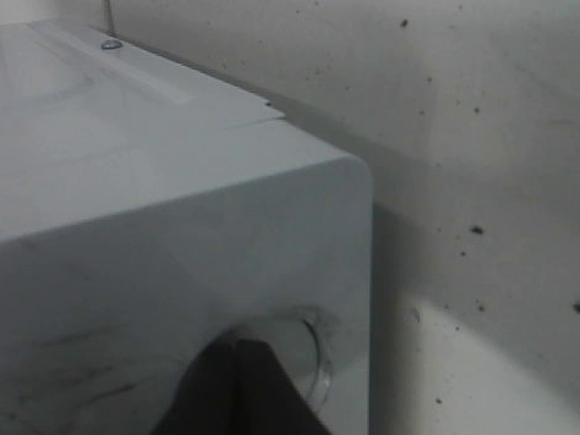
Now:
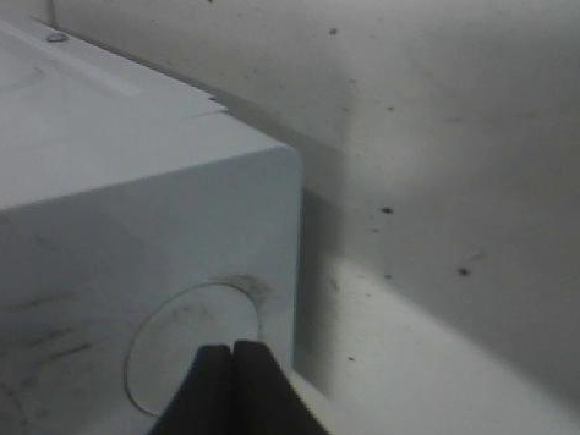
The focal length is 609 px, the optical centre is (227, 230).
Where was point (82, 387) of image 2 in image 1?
[125, 432]
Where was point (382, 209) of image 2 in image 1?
[470, 228]
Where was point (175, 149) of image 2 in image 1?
[227, 163]
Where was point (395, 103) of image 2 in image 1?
[486, 103]
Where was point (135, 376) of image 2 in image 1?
hidden
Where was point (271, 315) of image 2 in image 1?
[338, 349]
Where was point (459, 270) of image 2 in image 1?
[572, 305]
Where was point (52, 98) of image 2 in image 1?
[98, 109]
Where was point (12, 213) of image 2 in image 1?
[42, 241]
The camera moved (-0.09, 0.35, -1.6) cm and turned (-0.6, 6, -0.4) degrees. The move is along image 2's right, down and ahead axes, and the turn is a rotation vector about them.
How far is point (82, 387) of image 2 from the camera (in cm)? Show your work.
Same point in image 1: (125, 432)
Lens distortion: small
Corrected for the turn = (125, 432) rotated by (0.6, -6, 0.4) degrees = (57, 429)
Disparity in y = 429 - 387 = 42 px
Pixels from centre = 429 - 230 = 199 px
Depth = (focal length * move down - pixels from centre * move ahead) / disparity = (609 * 0.35 - 199 * (-1.6)) / 42 = (213.15 - (-318.4)) / 42 = 531.55 / 42 = 12.7 cm
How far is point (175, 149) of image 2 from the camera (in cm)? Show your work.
Same point in image 1: (227, 163)
Lens distortion: small
Corrected for the turn = (227, 163) rotated by (0.6, -6, 0.4) degrees = (163, 156)
Disparity in x = 163 - 175 = -12 px
Pixels from centre = 163 - 227 = -64 px
Depth = (focal length * move right - pixels from centre * move ahead) / disparity = (609 * (-0.09) - (-64) * (-1.6)) / (-12) = (-54.81 - 102.4) / (-12) = -157.21 / (-12) = 13.1 cm
